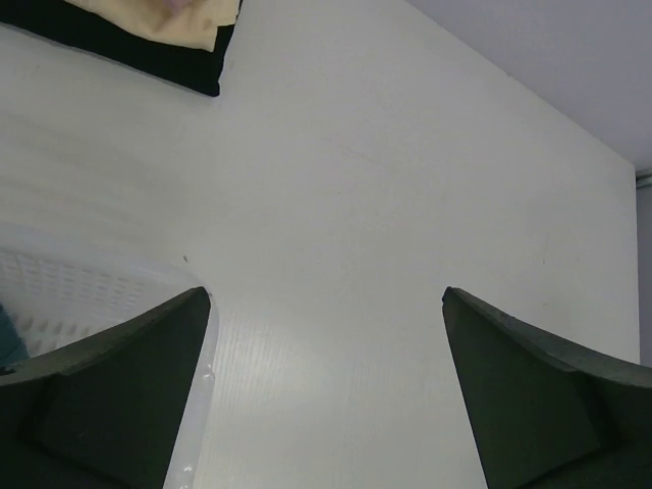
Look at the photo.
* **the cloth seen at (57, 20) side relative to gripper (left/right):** Left.
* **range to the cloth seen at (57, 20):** 32.4 centimeters.
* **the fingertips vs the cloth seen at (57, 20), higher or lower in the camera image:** Lower.
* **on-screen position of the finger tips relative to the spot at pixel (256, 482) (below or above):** Above.
